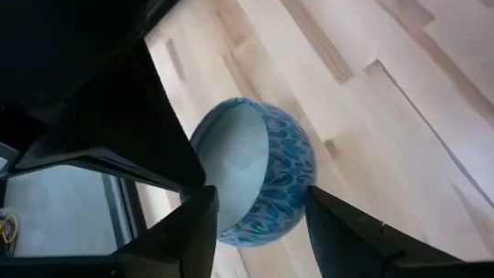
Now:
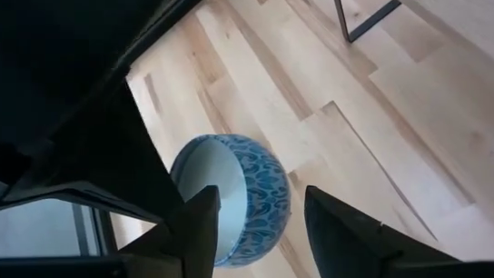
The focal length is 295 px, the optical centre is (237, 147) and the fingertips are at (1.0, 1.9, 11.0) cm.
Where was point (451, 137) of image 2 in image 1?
out of view
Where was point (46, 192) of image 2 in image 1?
[62, 159]
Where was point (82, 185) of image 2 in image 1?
[99, 152]
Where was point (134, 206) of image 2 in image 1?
[154, 174]
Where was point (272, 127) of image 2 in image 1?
[307, 91]
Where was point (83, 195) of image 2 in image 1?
[101, 163]
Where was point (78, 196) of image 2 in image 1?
[95, 164]
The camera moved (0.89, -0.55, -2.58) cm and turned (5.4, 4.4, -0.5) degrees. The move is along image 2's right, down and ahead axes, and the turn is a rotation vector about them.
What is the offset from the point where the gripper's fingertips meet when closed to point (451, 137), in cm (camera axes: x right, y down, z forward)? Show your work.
In image 1: out of view, so can't triangulate
Depth by eye ≈ 26.9 cm
Right of the camera ≈ 19.8 cm
Down from the camera ≈ -0.9 cm
From the fingertips = (right, down, depth) - fingertips = (19.8, -0.9, 26.9) - (1.0, 1.9, 11.0) = (18.8, -2.8, 15.9) cm
Would the fingertips close on that exact spot? no
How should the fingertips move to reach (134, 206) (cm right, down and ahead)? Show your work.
In image 1: (154, 174)
Lens distortion: small
Without the rotation = (154, 174) rotated by (-5.4, -4.4, 0.5) degrees = (127, 203)
Parallax in x = 127 - 134 = -7 px, too small to triangulate
Depth by eye ≈ 12.7 cm
Right of the camera = (x - centre x) · depth / focal length = (134 - 237) · 12.7 / 295 = -4.4 cm
Down from the camera = (y - centre y) · depth / focal length = (206 - 147) · 12.7 / 295 = 2.5 cm
From the fingertips = (right, down, depth) - fingertips = (-4.4, 2.5, 12.7) - (1.0, 1.9, 11.0) = (-5.4, 0.6, 1.7) cm
Would the fingertips close on that exact spot? no
